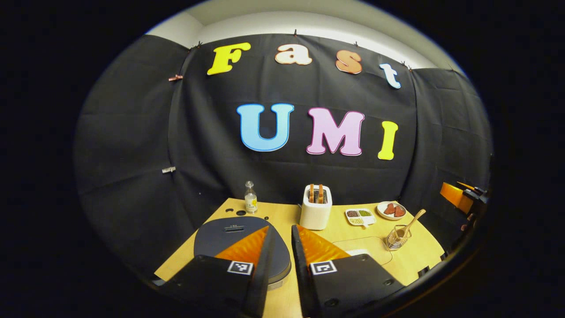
1. Let me know the depth of pixel (171, 157).
~77.2 centimetres
2. I'd like the distance from the camera to pixel (363, 66).
~65.2 centimetres
3. Determine the distance from pixel (366, 86) to pixel (171, 157).
~144.5 centimetres
4. What depth would a depth sensor at the camera report for pixel (366, 86)?
~68.5 centimetres
5. Guess how far pixel (211, 111) is from the lens.
~79.9 centimetres
6. Of pixel (175, 103) and pixel (250, 246), is the latter farther from the camera? Reply YES or NO.
NO
7. Find the distance between pixel (307, 119) and the camera.
~78.3 centimetres
8. Pixel (307, 119) is how far from pixel (211, 111)?
~63.4 centimetres
